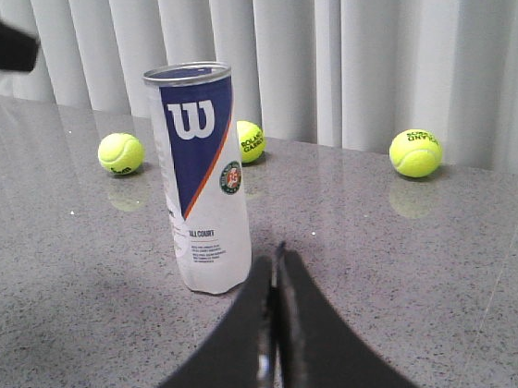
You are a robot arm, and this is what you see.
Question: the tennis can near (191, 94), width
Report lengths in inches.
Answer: 2.7 in

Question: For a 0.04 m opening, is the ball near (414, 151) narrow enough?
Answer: no

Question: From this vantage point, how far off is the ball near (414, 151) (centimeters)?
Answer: 59.9 cm

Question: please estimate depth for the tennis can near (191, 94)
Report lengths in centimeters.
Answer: 34.4 cm

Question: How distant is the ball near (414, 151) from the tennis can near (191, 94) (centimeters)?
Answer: 35.9 cm

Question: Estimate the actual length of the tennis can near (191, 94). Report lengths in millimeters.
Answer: 210 mm

